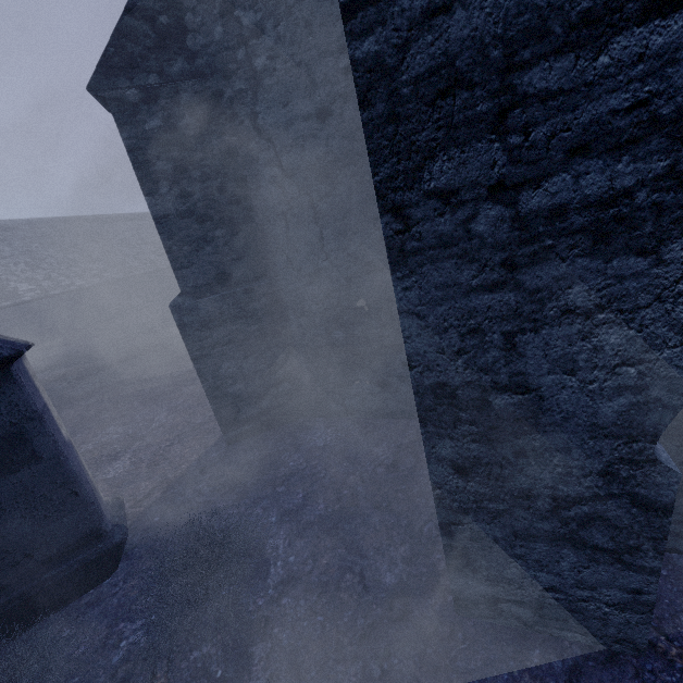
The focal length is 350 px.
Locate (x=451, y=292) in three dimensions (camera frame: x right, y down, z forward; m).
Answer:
(0.52, -0.24, 1.66)

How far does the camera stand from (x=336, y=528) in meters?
3.42

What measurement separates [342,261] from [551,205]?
10.5 ft

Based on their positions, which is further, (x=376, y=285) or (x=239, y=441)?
(x=239, y=441)

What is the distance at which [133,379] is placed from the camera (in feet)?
33.1

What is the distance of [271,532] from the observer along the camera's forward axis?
355 centimetres

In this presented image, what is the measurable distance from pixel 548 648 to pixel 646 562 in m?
0.90

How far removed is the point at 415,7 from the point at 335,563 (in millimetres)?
3670

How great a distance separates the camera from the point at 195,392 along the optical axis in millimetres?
7900

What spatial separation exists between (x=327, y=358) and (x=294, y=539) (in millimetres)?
2404

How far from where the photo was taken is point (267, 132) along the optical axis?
4197mm

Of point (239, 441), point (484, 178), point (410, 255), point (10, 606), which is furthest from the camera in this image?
point (239, 441)

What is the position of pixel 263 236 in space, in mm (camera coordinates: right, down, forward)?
(-1054, -1422, 4721)

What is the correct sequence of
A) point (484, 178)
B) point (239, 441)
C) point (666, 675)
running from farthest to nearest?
point (239, 441), point (666, 675), point (484, 178)

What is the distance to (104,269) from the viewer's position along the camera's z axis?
2846cm

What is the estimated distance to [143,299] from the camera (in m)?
30.4

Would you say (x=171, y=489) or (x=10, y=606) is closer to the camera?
(x=10, y=606)

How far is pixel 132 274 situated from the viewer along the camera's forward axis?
1162 inches

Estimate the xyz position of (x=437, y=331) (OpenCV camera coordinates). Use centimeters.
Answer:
(48, -5, 175)

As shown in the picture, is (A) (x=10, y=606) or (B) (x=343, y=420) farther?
(B) (x=343, y=420)

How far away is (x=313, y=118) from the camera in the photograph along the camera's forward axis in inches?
156

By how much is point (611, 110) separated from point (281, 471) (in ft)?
14.5

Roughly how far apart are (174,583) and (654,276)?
3897mm
